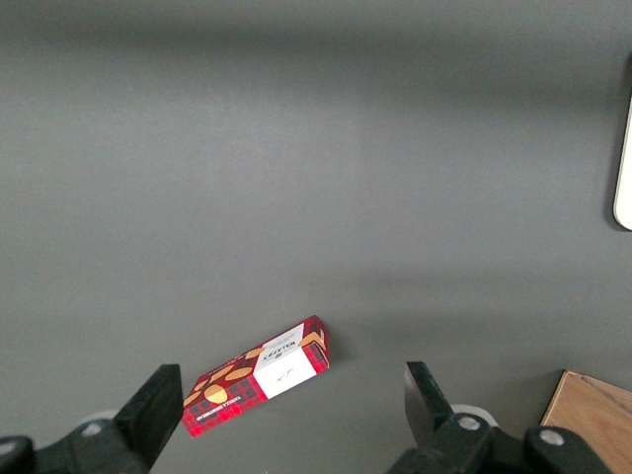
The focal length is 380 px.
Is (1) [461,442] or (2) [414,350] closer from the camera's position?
(1) [461,442]

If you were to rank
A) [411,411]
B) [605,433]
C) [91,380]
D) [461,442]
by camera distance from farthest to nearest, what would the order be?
[91,380] > [605,433] > [411,411] > [461,442]

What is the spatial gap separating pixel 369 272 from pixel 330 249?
6.7 centimetres

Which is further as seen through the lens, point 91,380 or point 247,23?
point 91,380

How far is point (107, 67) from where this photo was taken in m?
0.515

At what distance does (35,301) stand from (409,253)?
56.0 centimetres

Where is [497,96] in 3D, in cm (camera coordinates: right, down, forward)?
(24.2, -19.8, 51.7)

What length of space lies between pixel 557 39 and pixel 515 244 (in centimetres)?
27.8

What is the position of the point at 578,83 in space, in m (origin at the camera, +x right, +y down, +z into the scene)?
(0.351, -0.215, 0.516)

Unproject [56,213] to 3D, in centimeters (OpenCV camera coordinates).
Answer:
(-37.7, -4.1, 54.8)

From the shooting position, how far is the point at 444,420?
0.332ft

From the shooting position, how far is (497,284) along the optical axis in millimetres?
561

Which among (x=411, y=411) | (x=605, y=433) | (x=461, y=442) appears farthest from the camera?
(x=605, y=433)

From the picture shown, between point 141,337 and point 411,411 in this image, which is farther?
point 141,337

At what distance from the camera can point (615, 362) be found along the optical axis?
58.1 cm

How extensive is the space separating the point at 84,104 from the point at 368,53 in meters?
0.394

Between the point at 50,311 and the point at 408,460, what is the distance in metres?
0.649

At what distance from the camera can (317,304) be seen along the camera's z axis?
56.8 cm

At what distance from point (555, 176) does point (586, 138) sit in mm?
64

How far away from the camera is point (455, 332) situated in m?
0.572

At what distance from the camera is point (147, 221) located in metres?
0.549

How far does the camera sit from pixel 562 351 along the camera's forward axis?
0.577m

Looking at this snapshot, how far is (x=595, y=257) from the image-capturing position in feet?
1.821
